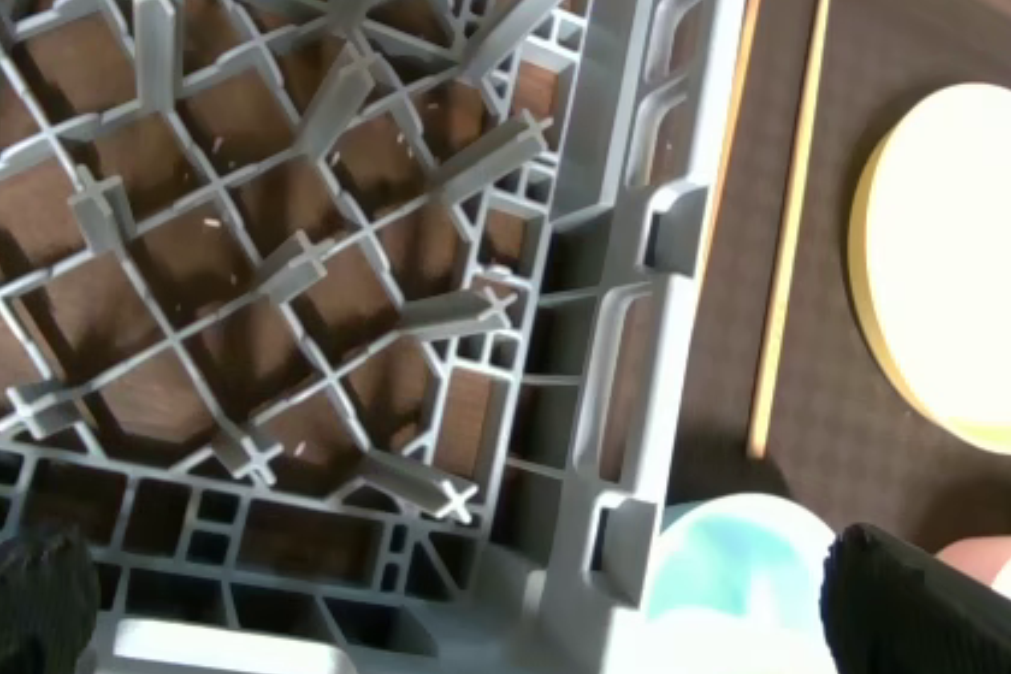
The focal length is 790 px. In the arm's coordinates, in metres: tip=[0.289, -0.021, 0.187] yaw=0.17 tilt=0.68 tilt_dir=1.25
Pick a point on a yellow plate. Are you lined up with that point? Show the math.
Yellow plate: at (985, 256)
Spot straight below the gripper: (255, 461)
Gap right in the image ≈ 0.374 m
Gap up in the image ≈ 0.097 m
Image right, in the arm's axes = (cos(yaw), sin(yaw)) = (cos(0.17), sin(0.17)) = (0.986, 0.169)
Image up, in the arm's axes = (-sin(yaw), cos(yaw)) = (-0.169, 0.986)
Move = gap right · image right + gap up · image up = 0.374 · (0.986, 0.169) + 0.097 · (-0.169, 0.986) = (0.352, 0.159) m
New position = tip + move = (0.289, -0.021) + (0.352, 0.159) = (0.641, 0.138) m
Length of the move = √(0.352² + 0.159²) = 0.386 m
Lined up (within 0.02 m)? 0.386 ≥ 0.02, so no
